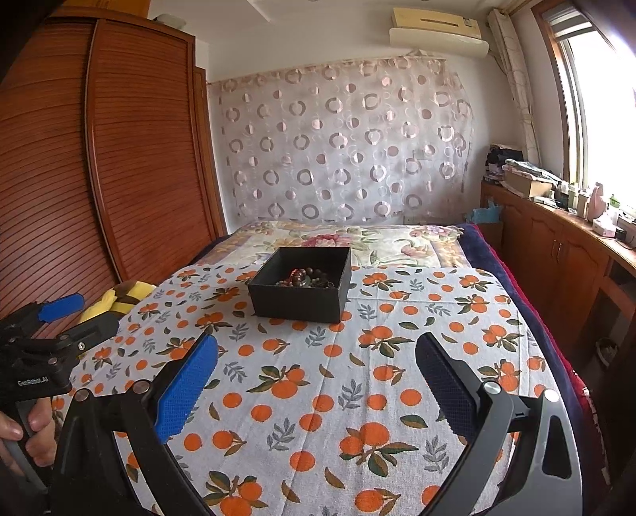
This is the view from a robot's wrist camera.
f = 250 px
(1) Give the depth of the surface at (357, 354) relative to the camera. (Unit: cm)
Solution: 26.7 cm
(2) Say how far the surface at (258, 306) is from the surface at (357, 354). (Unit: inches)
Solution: 6.1 in
